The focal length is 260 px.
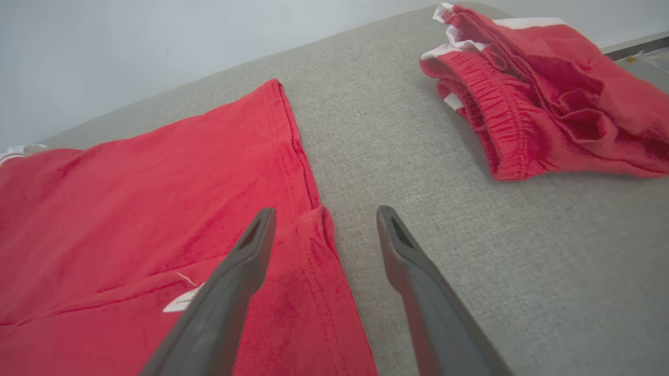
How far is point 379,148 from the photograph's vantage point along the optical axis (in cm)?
19.4

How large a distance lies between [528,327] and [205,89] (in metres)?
0.358

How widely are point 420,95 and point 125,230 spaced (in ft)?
0.840

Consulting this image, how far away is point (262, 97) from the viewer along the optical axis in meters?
0.245

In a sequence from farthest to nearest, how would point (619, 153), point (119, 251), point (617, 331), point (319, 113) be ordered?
1. point (319, 113)
2. point (119, 251)
3. point (619, 153)
4. point (617, 331)

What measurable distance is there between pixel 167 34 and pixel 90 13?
4.16 inches

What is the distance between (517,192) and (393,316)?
0.366 ft

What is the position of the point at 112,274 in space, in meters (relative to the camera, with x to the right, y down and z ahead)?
(-0.150, 0.045, 0.167)

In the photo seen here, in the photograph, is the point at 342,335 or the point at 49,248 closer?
the point at 342,335

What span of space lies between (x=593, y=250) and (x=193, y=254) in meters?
0.239

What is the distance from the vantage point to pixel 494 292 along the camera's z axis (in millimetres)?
135

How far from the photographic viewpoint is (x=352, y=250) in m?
0.156

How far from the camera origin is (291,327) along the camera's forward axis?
137 millimetres

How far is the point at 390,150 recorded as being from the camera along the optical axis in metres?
0.191

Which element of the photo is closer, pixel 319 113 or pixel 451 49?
pixel 451 49

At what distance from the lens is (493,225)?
15.3 centimetres

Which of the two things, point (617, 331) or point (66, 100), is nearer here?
point (617, 331)

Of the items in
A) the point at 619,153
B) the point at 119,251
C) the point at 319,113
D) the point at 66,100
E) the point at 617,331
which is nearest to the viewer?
the point at 617,331

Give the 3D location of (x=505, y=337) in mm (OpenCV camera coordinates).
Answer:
(85, 65, 126)

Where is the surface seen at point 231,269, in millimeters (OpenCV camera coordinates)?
(-31, 18, 77)

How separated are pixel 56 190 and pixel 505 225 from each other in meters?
0.361

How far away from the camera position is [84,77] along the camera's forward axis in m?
0.421

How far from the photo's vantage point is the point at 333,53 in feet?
0.960
